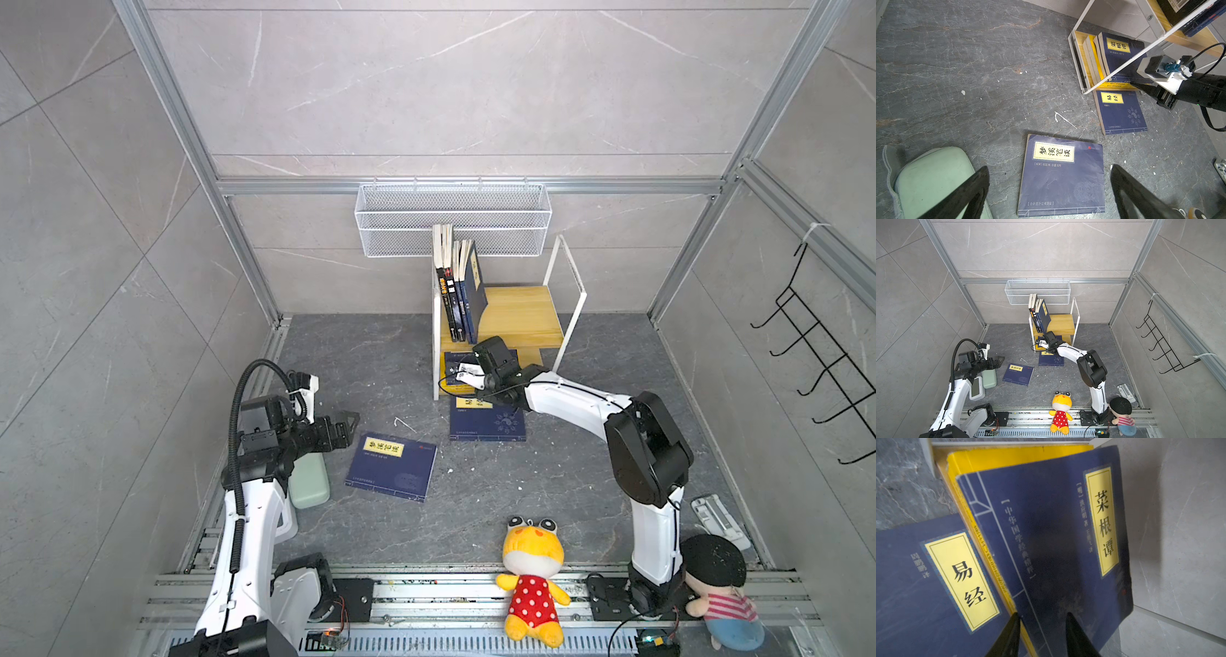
What's the depth to the pale green pouch located at <932, 180>?
A. 6.3in
B. 3.7in
A. 6.3in
What's the depth to the spot at <1171, 60>?
A. 9.1in
B. 19.3in
A. 9.1in
What's the depth to the spot at <1140, 69>?
A. 9.8in
B. 16.0in
C. 26.2in
A. 9.8in
What's the depth to the spot at <1026, 135>?
A. 5.9in
B. 10.4in
B. 10.4in
What's the depth to the spot at <938, 84>?
A. 5.4in
B. 9.3in
C. 3.1in
B. 9.3in
